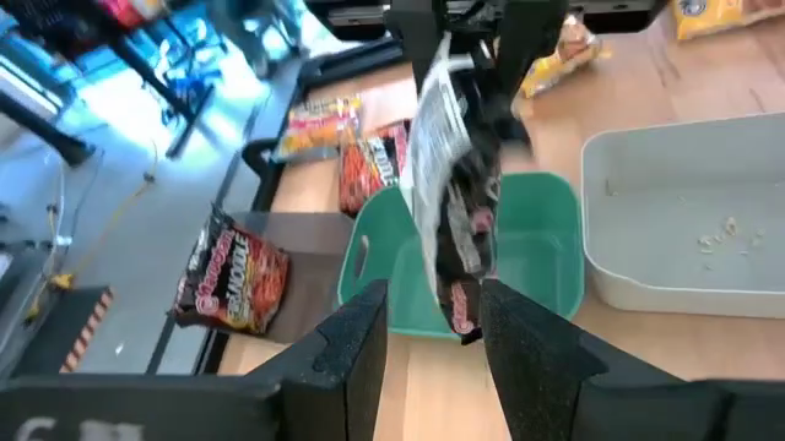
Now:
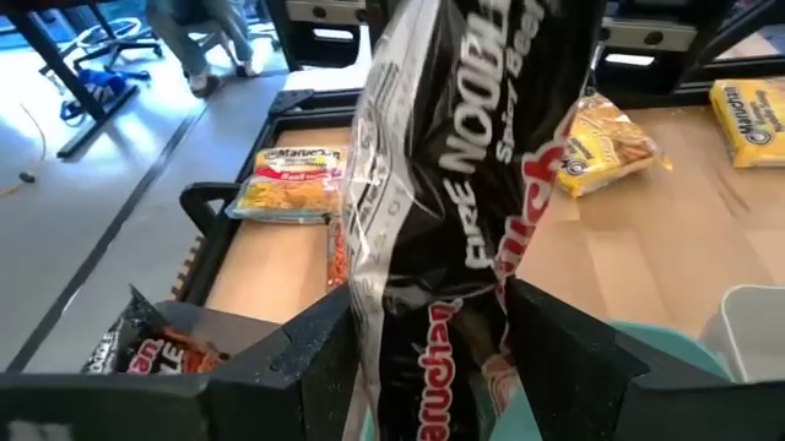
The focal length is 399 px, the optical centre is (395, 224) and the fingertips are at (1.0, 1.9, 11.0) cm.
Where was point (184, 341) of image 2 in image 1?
[249, 234]
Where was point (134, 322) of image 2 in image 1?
[216, 222]
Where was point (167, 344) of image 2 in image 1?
[237, 234]
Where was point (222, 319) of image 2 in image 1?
[277, 219]
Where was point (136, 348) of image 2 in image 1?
[218, 234]
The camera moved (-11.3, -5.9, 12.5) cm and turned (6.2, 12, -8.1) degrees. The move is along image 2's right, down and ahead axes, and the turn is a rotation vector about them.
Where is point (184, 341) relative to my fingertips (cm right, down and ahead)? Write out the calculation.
In image 1: (249, 234)
Lens distortion: small
Without the rotation = (249, 234) rotated by (-6.2, -12, 8.1) degrees = (140, 251)
Shift in y = 251 - 341 = -90 px
Pixels from centre = 251 - 224 = 27 px
Depth = (focal length · move down - pixels from centre · move ahead) / shift = (399 · (-5.9) - 27 · 12.5) / (-90) = (-2354.1 - 337.5) / (-90) = -2691.6 / (-90) = 29.9 cm
Right of the camera ≈ -16.0 cm
Down from the camera ≈ 8.8 cm
From the fingertips = (right, down, depth) - fingertips = (-16.0, 8.8, 29.9) - (1.0, 1.9, 11.0) = (-17.0, 6.9, 18.9) cm
Between the fingers? no
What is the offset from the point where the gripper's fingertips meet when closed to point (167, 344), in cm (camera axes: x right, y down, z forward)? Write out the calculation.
In image 1: (237, 234)
Lens distortion: small
Without the rotation = (237, 234) rotated by (-6.2, -12, 8.1) degrees = (126, 250)
Shift in y = 250 - 344 = -94 px
Pixels from centre = 250 - 224 = 26 px
Depth = (focal length · move down - pixels from centre · move ahead) / shift = (399 · (-5.9) - 26 · 12.5) / (-94) = (-2354.1 - 325) / (-94) = -2679.1 / (-94) = 28.5 cm
Right of the camera ≈ -16.5 cm
Down from the camera ≈ 8.7 cm
From the fingertips = (right, down, depth) - fingertips = (-16.5, 8.7, 28.5) - (1.0, 1.9, 11.0) = (-17.5, 6.8, 17.5) cm
Between the fingers? no
